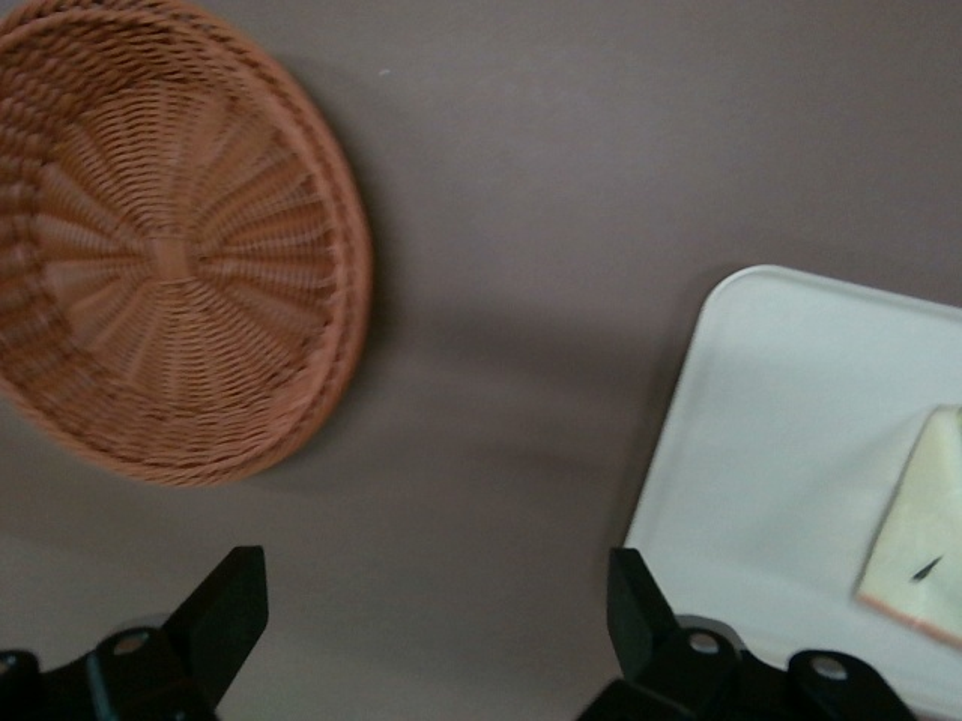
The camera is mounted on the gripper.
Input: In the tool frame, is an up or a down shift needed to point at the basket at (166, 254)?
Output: up
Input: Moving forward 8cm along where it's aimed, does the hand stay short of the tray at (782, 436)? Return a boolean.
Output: true
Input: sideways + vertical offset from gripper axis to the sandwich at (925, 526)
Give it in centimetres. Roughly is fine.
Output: 29cm right; 8cm down
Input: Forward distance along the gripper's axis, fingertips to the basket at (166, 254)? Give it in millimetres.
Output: 250mm
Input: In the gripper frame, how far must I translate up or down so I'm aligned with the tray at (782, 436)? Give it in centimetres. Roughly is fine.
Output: 3cm down
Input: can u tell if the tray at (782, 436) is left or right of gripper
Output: right
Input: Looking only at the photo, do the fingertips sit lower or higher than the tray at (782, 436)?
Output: lower
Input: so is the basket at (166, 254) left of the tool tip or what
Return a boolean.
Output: true
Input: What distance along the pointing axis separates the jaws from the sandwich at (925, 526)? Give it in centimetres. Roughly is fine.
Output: 19cm
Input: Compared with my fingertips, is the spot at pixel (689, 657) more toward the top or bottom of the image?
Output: bottom
